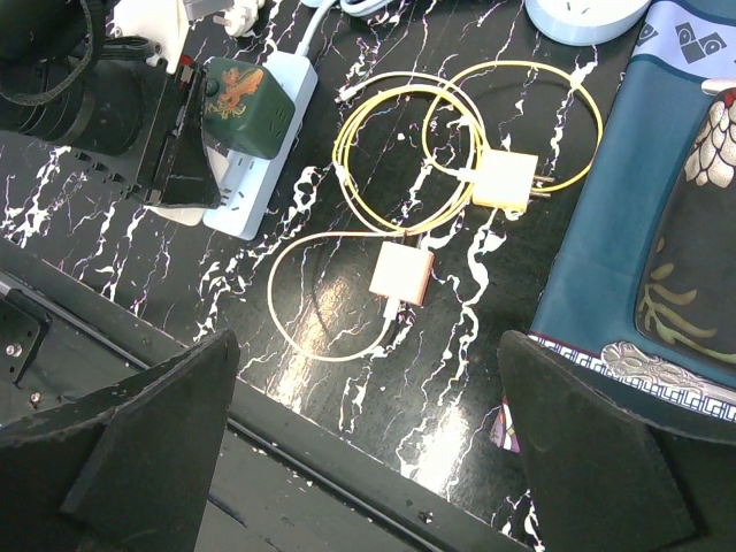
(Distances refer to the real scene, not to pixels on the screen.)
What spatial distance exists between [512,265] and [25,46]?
1.061ft

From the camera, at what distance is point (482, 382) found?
0.35 meters

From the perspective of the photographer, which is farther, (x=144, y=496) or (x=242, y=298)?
(x=242, y=298)

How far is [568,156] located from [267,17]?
0.33 meters

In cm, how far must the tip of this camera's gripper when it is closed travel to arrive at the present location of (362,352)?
22.7

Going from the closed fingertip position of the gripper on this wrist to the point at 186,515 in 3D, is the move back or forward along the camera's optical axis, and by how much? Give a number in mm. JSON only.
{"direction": "back", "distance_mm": 42}

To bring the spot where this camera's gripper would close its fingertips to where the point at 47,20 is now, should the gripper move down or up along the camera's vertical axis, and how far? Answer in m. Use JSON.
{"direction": "up", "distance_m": 0.129}

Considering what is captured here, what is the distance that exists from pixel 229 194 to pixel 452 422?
0.893ft

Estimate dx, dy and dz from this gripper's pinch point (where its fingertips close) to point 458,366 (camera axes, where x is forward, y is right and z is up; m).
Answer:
(0.210, 0.070, -0.049)

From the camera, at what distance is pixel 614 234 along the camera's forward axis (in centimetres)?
33.7

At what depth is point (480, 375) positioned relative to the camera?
0.35 metres

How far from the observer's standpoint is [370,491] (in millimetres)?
370

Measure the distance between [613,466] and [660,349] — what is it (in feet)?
0.96

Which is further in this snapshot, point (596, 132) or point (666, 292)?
point (596, 132)

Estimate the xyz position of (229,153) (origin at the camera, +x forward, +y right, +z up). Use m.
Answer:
(0.406, -0.130, 0.115)

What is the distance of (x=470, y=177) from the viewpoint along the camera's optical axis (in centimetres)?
36.0

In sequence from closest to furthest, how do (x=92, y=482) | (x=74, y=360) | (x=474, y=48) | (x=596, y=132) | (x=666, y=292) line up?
(x=92, y=482) → (x=666, y=292) → (x=596, y=132) → (x=474, y=48) → (x=74, y=360)

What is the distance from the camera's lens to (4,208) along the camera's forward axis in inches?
19.80

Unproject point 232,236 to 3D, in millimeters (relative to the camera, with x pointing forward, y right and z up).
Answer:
(401, -124, 40)

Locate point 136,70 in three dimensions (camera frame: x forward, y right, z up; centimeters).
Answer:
(27.3, -14.5, 12.9)

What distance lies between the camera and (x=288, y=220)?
1.358 feet

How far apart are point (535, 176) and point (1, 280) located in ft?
1.82

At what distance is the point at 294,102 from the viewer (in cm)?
40.1

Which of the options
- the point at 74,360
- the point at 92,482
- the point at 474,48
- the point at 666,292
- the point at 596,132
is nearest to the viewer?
the point at 92,482

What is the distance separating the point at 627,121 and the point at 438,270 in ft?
0.60

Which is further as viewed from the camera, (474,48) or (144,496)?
(474,48)

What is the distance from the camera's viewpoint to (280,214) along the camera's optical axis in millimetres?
417
